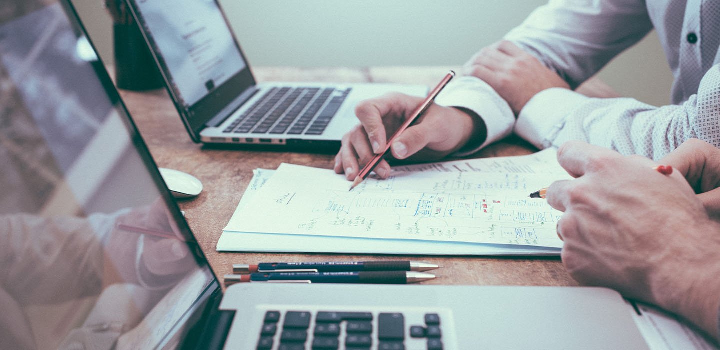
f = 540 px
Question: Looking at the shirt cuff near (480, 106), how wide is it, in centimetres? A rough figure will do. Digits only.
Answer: 8

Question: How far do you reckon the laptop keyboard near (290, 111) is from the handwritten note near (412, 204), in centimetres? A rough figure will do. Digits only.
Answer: 23

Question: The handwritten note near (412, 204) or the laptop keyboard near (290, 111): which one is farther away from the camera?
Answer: laptop keyboard

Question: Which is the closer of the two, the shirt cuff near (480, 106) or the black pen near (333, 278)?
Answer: black pen

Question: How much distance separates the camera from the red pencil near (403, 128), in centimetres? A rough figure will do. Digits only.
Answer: 46

